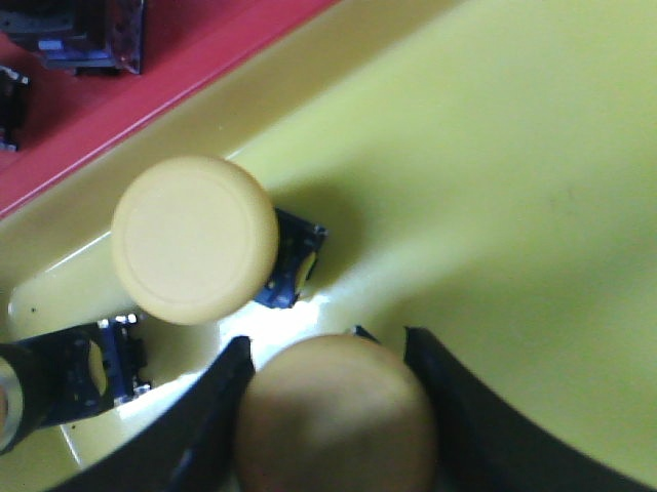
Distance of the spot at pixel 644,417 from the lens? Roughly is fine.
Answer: 164 mm
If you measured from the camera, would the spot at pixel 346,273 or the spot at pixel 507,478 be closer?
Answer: the spot at pixel 507,478
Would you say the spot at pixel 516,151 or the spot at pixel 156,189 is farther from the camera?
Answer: the spot at pixel 516,151
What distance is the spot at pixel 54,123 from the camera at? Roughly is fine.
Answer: 199 mm
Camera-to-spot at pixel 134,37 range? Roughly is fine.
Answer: 188 mm
